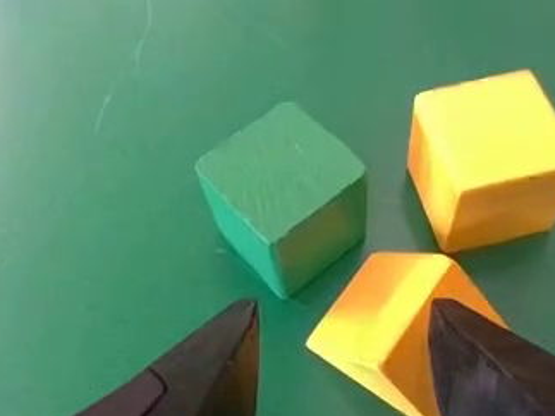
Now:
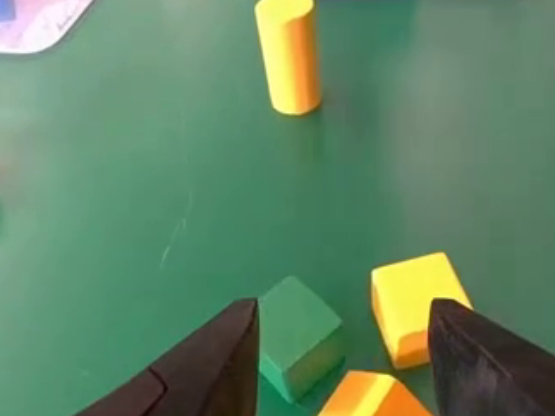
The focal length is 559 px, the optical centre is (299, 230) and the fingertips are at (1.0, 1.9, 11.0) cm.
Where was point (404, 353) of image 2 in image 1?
[462, 225]
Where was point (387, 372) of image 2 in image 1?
[433, 252]
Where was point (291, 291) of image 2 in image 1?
[286, 121]
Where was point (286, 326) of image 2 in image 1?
[277, 173]
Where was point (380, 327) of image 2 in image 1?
[423, 184]
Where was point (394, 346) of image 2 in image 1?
[446, 213]
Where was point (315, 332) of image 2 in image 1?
[323, 183]
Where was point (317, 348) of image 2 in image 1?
[325, 209]
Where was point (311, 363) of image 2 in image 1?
[316, 238]
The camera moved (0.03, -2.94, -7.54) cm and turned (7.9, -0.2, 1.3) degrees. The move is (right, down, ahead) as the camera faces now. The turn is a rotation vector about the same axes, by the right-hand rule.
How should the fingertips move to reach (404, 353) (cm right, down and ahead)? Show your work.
Same point in image 1: (462, 225)
Lens distortion: small
Corrected for the turn = (462, 225) rotated by (-7.9, 0.2, -1.3) degrees = (466, 299)
Disparity in x = 466 − 404 = 62 px
Pixels from centre = 466 − 299 = 167 px
Depth = (focal length × move right − pixels from centre × move ahead) / disparity = (559 × 0.03 − 167 × (-7.54)) / 62 = (16.77 − (-1259.18)) / 62 = 1275.95 / 62 = 20.6 cm
Right of the camera = (x − centre x) × depth / focal length = (404 − 299) × 20.6 / 559 = 3.9 cm
Down from the camera = (y − centre y) × depth / focal length = (353 − 230) × 20.6 / 559 = 4.5 cm
Offset = (right, down, depth) − fingertips = (3.9, 4.5, 20.6) − (1.0, 1.9, 11.0) = (2.9, 2.6, 9.6) cm
Would the fingertips close on that exact spot? no
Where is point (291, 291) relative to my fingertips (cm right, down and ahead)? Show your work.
Same point in image 1: (286, 121)
Lens distortion: small
Corrected for the turn = (286, 121) rotated by (-7.9, 0.2, -1.3) degrees = (287, 200)
Disparity in y = 200 − 291 = -91 px
Pixels from centre = 200 − 230 = -30 px
Depth = (focal length × move down − pixels from centre × move ahead) / disparity = (559 × (-2.94) − (-30) × (-7.54)) / (-91) = (-1643.46 − 226.2) / (-91) = -1869.66 / (-91) = 20.5 cm
Right of the camera = (x − centre x) × depth / focal length = (291 − 299) × 20.5 / 559 = -0.3 cm
Down from the camera = (y − centre y) × depth / focal length = (291 − 230) × 20.5 / 559 = 2.2 cm
Offset = (right, down, depth) − fingertips = (-0.3, 2.2, 20.5) − (1.0, 1.9, 11.0) = (-1.3, 0.3, 9.5) cm
Would the fingertips close on that exact spot? no
